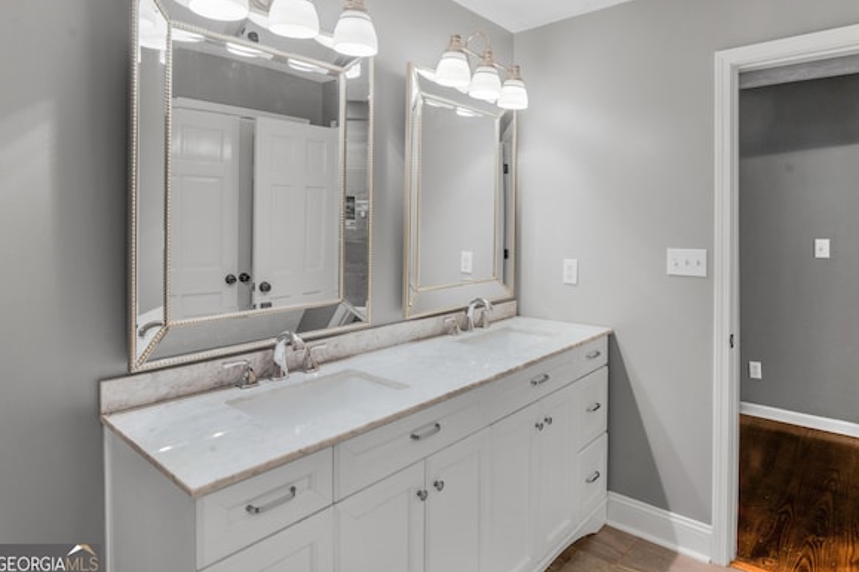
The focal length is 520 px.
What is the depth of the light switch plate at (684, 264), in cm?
222.5
